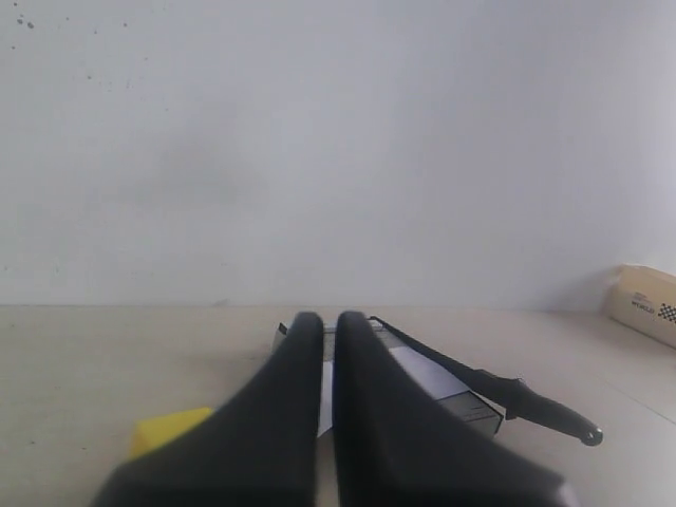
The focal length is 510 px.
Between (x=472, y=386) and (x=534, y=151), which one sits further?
(x=534, y=151)

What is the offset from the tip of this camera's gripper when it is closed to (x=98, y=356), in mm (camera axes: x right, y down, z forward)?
(-250, 108, 434)

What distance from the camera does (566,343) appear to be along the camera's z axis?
102.0cm

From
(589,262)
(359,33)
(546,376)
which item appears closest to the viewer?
(359,33)

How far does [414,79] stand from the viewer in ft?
2.597

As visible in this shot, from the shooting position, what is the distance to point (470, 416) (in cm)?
56.5

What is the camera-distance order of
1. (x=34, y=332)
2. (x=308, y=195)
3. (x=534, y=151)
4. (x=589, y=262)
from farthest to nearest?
(x=589, y=262) → (x=534, y=151) → (x=308, y=195) → (x=34, y=332)

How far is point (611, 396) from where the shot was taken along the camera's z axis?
2.690 ft

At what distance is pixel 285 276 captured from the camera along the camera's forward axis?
80.8 cm

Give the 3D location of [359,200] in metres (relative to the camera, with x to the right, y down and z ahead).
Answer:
(0.048, -0.050, 0.827)

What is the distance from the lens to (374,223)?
33.89 inches

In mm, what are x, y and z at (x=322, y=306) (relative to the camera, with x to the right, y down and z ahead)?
(-13, 129, 861)

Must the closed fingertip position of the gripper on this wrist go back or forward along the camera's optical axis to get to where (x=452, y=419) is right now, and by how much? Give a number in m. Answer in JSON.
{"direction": "back", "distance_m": 0.048}

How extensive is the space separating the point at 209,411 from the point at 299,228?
405 millimetres

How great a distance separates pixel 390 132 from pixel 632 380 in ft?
2.040

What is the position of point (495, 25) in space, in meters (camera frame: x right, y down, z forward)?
(0.270, -0.334, 0.835)

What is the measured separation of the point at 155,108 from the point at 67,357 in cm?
30.1

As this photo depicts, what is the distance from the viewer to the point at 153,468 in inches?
2.18

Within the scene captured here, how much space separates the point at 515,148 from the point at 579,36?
8.99 inches

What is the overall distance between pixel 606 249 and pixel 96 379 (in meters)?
1.192

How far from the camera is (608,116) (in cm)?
107.9

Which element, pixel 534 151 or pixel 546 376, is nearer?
pixel 546 376

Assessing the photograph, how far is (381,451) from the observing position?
0.062m

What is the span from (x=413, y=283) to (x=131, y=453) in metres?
0.661

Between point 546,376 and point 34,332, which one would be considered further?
point 546,376

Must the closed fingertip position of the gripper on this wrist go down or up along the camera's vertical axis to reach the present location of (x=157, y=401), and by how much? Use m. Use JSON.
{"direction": "down", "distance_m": 0.141}

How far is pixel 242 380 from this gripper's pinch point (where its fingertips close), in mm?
493
